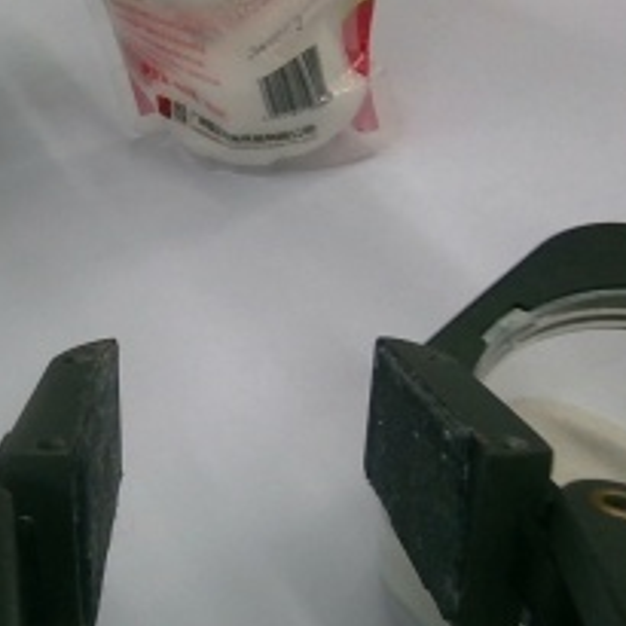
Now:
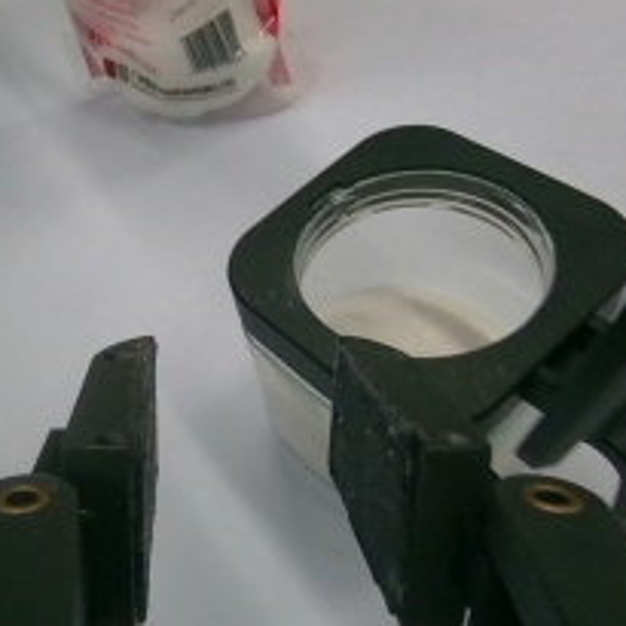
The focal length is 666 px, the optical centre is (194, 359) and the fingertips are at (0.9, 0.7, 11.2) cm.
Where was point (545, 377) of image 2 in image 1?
out of view
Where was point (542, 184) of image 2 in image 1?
out of view
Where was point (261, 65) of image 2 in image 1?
[347, 110]
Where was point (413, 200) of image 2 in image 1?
[613, 323]
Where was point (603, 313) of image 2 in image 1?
out of view
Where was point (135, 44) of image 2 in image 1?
[200, 82]
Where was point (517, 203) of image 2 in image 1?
out of view
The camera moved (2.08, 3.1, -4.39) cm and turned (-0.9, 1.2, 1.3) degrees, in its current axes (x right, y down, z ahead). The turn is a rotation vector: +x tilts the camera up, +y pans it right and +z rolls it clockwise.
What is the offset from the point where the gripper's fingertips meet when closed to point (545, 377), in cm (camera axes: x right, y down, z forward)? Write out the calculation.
Same point in image 1: out of view, so can't triangulate
Depth by eye ≈ 13.1 cm
Right of the camera = (x - centre x) * depth / focal length = (545 - 194) * 13.1 / 666 = 6.9 cm
Down from the camera = (y - centre y) * depth / focal length = (377 - 359) * 13.1 / 666 = 0.4 cm
Offset = (right, down, depth) - fingertips = (6.9, 0.4, 13.1) - (0.9, 0.7, 11.2) = (6.0, -0.3, 1.9) cm
Would the fingertips close on that exact spot? no
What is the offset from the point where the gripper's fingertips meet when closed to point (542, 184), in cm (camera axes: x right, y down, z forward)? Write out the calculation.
Same point in image 1: out of view, so can't triangulate
Depth by eye ≈ 15.3 cm
Right of the camera = (x - centre x) * depth / focal length = (542 - 194) * 15.3 / 666 = 8.0 cm
Down from the camera = (y - centre y) * depth / focal length = (184 - 359) * 15.3 / 666 = -4.0 cm
Offset = (right, down, depth) - fingertips = (8.0, -4.0, 15.3) - (0.9, 0.7, 11.2) = (7.1, -4.7, 4.1) cm
Would the fingertips close on that exact spot? no
